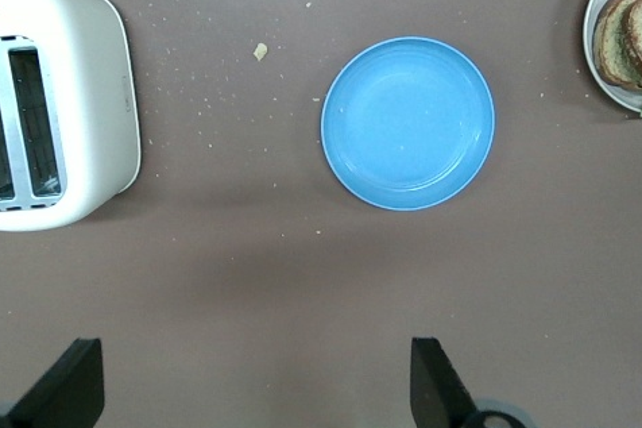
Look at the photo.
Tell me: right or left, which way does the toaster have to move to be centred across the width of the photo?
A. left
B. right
B.
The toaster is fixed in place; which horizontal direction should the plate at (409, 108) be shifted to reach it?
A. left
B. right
A.
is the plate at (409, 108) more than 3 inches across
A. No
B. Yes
B.
